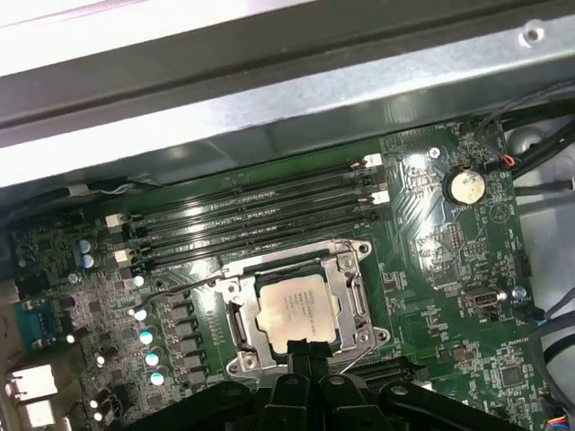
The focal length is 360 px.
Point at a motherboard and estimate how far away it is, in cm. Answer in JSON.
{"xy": [375, 247], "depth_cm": 21.9}
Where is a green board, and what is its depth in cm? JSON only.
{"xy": [440, 249], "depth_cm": 21.9}
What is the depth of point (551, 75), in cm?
14.8
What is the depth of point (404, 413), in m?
0.103
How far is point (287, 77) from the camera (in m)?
0.064
